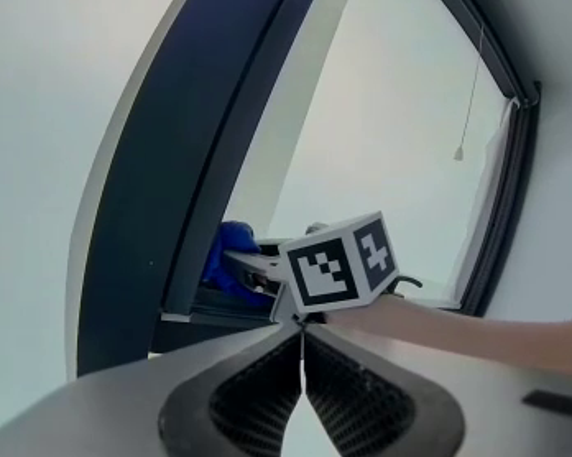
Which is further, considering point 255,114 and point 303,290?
point 255,114

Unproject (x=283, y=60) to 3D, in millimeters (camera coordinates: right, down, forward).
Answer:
(-5, -189, 242)

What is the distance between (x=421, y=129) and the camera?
0.46 meters

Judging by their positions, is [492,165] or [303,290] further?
[492,165]

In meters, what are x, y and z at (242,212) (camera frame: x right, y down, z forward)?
(-0.063, -0.022, 0.357)

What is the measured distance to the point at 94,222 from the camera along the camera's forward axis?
18.8 cm

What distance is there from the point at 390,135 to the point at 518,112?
63.1cm

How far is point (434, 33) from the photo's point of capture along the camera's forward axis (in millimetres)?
412

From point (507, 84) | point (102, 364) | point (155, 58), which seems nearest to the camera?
point (155, 58)

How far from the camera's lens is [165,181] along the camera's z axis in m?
0.21

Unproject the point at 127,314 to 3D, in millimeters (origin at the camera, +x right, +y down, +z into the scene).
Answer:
(-156, 88, 221)

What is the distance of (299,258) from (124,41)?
0.31m

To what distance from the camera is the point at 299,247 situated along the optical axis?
0.669ft

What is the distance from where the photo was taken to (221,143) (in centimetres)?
23.8

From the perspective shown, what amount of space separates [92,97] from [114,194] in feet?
0.46

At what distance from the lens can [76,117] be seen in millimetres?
219

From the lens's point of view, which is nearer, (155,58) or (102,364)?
(155,58)

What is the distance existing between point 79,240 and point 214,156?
0.570ft

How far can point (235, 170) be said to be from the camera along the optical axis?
0.25 meters

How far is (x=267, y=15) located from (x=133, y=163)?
19.1 cm

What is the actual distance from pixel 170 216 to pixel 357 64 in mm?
383

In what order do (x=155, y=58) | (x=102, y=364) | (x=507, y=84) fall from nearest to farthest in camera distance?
(x=155, y=58), (x=102, y=364), (x=507, y=84)

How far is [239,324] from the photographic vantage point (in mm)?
309
